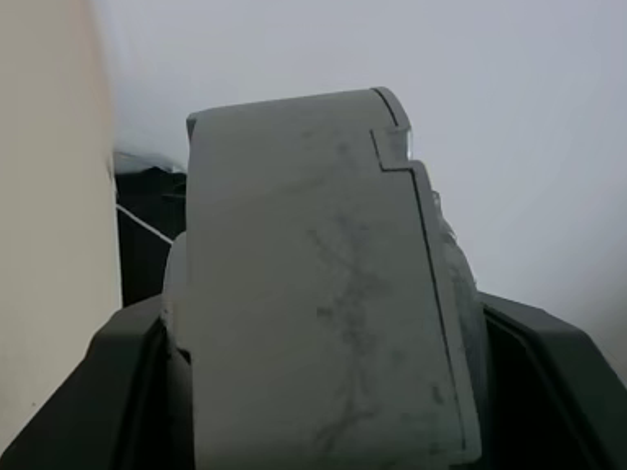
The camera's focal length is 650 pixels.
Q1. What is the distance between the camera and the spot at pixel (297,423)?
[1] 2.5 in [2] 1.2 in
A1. 1

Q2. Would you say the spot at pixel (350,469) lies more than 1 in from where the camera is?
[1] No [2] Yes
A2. 2

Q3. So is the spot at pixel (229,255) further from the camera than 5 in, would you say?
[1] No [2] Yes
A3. 1

